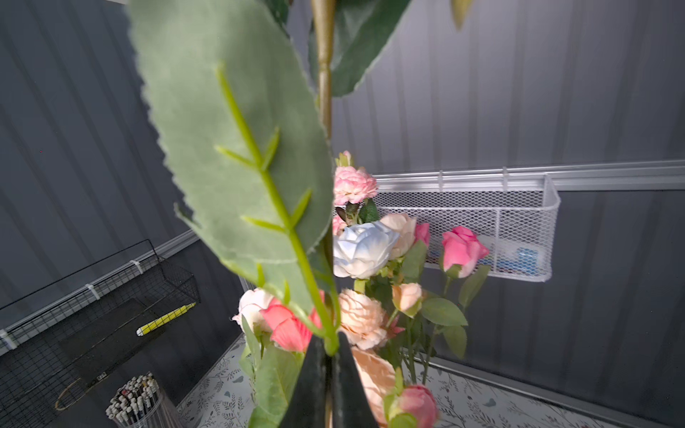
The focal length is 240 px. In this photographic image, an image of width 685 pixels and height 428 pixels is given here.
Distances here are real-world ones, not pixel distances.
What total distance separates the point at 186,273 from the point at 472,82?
828 millimetres

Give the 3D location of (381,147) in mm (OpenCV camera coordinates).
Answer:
(103, -120, 496)

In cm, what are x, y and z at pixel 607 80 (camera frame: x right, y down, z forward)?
(35.9, -15.7, 31.2)

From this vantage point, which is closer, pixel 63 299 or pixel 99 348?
pixel 99 348

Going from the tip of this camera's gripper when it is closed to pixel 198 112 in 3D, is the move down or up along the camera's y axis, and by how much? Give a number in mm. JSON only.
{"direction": "up", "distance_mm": 69}

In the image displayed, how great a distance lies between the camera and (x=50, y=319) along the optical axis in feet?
1.564

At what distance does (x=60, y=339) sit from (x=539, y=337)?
3.204 feet

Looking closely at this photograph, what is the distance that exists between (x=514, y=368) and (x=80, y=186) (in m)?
1.033

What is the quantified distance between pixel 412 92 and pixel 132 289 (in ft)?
2.512

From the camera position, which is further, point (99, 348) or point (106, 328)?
point (106, 328)

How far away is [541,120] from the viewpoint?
0.358 m

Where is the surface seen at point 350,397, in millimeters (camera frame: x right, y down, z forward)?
(5, 44, 61)

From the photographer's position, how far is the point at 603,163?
0.340 metres

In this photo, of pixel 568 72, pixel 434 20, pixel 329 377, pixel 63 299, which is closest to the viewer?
pixel 329 377

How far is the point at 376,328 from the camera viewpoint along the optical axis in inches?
9.26

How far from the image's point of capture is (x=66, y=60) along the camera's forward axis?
0.512m

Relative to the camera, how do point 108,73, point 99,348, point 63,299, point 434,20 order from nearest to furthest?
point 434,20
point 99,348
point 63,299
point 108,73

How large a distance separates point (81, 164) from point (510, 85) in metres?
0.846

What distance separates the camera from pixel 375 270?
0.834 feet

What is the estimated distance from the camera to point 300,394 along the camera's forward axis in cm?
6.4

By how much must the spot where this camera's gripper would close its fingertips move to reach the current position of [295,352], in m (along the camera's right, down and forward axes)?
(-0.034, 0.073, 0.127)

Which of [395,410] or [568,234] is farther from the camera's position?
[568,234]

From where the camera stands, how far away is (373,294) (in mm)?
261

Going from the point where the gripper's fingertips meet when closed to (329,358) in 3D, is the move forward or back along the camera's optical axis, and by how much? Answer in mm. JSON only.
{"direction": "back", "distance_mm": 17}

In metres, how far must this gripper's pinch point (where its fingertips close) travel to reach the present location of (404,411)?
0.091

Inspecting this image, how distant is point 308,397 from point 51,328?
722 mm

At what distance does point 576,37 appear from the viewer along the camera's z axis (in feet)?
1.017
